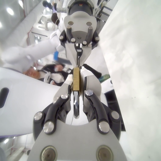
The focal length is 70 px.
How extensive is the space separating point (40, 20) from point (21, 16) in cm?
103.2

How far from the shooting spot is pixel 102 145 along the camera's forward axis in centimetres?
5.0

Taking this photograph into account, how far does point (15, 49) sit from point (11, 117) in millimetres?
345

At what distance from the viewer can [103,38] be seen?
42.9 centimetres

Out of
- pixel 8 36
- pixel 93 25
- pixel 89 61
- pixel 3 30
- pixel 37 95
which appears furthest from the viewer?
pixel 8 36

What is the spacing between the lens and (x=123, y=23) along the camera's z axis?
0.294 metres

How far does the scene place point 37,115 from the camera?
7.0 cm

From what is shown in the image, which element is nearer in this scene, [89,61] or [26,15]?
[89,61]

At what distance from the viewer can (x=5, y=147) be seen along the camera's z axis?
10.969 ft

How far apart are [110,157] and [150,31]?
30.4 centimetres

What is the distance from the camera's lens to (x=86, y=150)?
4.8 cm

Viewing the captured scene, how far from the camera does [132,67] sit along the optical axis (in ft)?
0.803

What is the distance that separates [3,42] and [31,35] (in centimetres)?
164.0

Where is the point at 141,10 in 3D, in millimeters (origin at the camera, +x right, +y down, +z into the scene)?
(208, -238, 220)

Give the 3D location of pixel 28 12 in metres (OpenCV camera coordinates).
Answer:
(-3.024, -3.937, 3.743)

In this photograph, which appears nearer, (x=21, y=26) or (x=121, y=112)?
(x=121, y=112)

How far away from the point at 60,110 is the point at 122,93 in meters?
0.263

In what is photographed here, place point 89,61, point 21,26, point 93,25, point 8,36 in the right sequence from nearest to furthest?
1. point 93,25
2. point 89,61
3. point 8,36
4. point 21,26

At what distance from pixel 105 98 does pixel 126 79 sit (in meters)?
0.190

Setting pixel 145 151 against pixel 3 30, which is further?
pixel 3 30

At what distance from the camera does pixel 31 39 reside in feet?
14.202

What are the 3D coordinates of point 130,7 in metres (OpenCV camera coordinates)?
(0.203, -0.296, 0.262)

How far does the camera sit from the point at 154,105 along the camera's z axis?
0.573ft
